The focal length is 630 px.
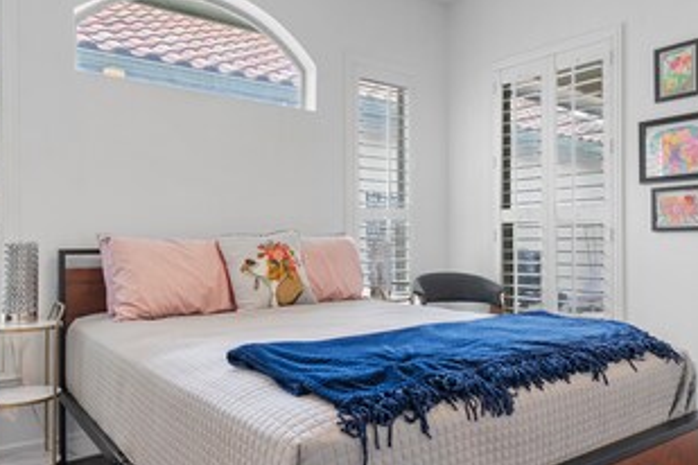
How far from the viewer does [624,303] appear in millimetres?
3724

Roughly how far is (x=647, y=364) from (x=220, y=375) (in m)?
1.39

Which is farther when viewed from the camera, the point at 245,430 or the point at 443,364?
the point at 443,364

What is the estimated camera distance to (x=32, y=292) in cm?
297

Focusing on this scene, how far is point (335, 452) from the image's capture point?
4.27 feet

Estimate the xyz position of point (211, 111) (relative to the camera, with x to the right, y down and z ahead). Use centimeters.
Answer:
(-79, -70, 368)

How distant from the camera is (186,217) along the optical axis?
3577 millimetres

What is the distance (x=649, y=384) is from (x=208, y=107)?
8.87 feet

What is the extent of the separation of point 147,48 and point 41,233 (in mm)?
1195

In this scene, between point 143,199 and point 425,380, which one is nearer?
point 425,380

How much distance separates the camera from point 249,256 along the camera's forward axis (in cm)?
335

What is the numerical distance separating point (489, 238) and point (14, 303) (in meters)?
3.01

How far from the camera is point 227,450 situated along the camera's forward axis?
1463 millimetres

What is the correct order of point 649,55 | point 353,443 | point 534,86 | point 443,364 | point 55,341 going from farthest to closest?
point 534,86, point 649,55, point 55,341, point 443,364, point 353,443

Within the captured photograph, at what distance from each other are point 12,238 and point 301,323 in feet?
4.72

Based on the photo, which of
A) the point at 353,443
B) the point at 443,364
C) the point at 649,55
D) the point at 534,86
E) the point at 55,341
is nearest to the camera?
the point at 353,443

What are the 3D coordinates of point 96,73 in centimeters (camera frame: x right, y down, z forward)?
(-130, -82, 331)

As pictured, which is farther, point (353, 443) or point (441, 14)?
point (441, 14)

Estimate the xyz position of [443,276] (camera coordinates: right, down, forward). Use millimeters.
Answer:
(635, 291, 4206)

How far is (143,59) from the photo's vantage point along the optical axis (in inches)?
140

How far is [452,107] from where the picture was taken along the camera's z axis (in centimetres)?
484

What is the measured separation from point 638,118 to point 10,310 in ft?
11.3

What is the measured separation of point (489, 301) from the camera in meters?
4.04
